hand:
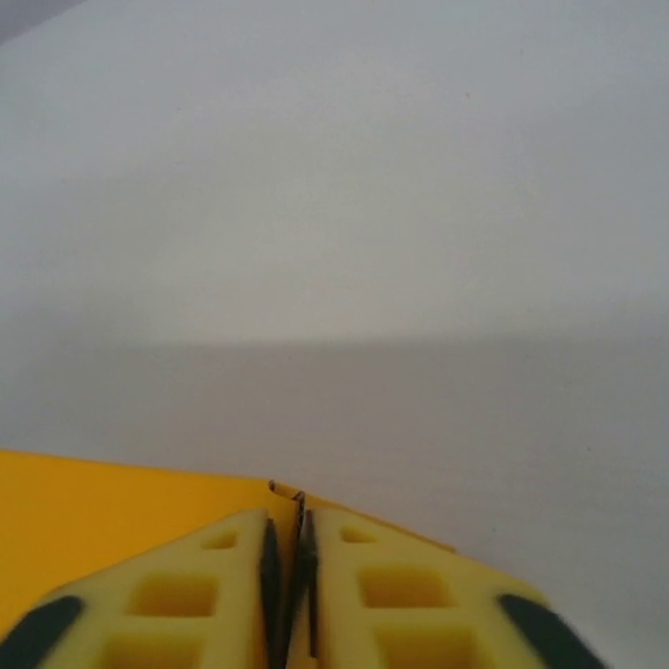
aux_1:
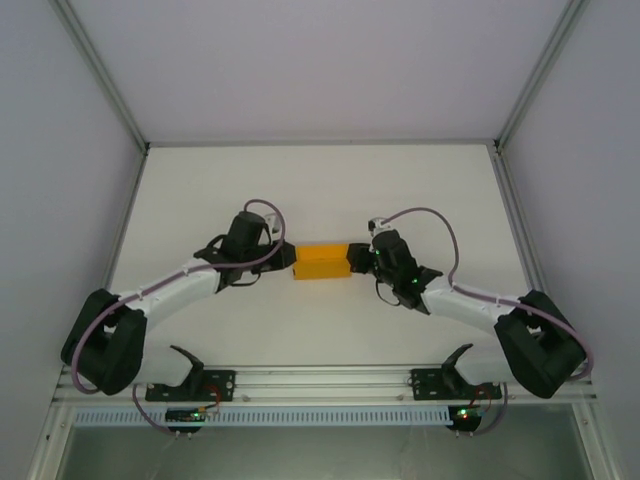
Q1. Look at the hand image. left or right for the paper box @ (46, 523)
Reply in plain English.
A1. Going by the photo, left.

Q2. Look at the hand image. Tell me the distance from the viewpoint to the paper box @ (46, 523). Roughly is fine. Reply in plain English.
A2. It's 13 centimetres away.

